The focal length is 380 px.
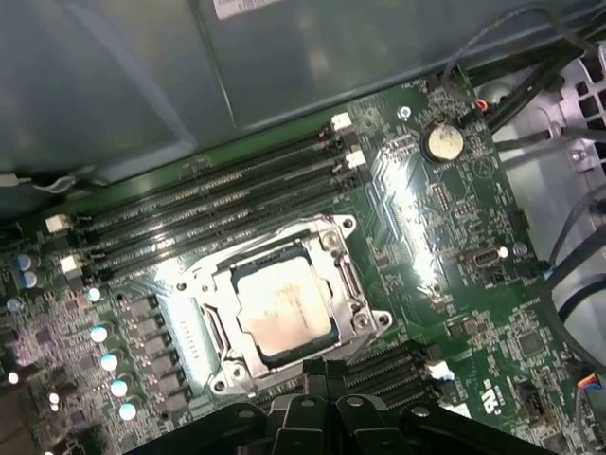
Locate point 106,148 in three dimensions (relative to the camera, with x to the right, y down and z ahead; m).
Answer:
(-0.086, -0.037, 0.164)

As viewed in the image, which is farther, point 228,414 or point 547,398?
point 547,398

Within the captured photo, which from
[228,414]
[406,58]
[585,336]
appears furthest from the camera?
[585,336]

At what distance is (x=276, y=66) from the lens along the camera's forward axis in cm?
14.3

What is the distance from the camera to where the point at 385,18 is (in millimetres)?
137

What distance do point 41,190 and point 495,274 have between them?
236mm

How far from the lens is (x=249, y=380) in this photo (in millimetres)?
197

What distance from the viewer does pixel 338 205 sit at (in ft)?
0.678

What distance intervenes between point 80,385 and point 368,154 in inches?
7.77

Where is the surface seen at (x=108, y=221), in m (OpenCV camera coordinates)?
(-0.102, -0.006, 0.196)

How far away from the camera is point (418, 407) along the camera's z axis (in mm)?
111

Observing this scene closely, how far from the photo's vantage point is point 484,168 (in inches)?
8.42

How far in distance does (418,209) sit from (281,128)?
3.46 inches

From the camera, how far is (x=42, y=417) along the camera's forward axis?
0.192 meters

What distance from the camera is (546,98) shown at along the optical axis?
237 millimetres

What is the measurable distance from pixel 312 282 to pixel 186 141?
0.096 meters

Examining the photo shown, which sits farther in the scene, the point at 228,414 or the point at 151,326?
the point at 151,326

